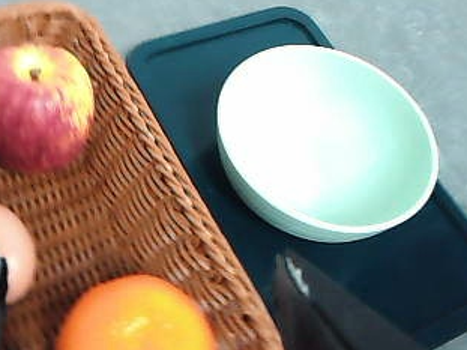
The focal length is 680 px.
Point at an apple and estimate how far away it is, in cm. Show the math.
Pixel: (32, 89)
Edge pixels: (34, 44), (34, 171)
Apparent size = 171 - 44 = 127 px
Actual size ~ 7.6 cm
Distance from the camera = focal length * actual size / apparent size = 680 * 7.6 / 127 = 40.7 cm
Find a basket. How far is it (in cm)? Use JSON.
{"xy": [119, 214], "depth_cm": 41.6}
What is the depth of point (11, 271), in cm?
35.2
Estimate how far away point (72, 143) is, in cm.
40.0
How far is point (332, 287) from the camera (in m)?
0.112
